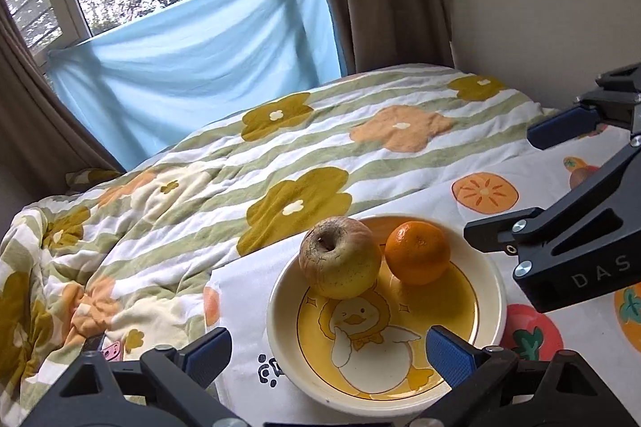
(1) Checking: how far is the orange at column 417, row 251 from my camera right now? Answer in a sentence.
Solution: The orange at column 417, row 251 appears at a camera distance of 27.2 centimeters.
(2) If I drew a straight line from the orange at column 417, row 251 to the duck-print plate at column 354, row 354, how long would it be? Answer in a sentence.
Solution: The distance separating the orange at column 417, row 251 and the duck-print plate at column 354, row 354 is roughly 10.0 centimeters.
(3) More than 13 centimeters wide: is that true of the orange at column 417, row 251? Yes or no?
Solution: No.
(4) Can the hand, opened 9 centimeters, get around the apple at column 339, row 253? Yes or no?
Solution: Yes.
